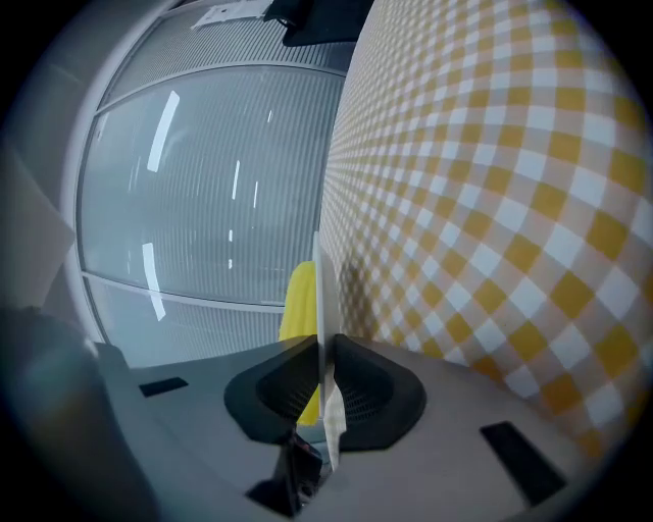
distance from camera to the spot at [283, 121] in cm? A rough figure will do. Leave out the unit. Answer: 45
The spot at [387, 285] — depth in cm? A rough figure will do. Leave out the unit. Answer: 11
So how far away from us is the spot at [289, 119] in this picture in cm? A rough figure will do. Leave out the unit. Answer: 45
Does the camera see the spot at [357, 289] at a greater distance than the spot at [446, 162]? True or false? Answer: True
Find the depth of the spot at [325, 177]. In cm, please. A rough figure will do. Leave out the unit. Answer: 44
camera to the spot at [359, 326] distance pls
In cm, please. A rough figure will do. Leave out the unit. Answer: 15
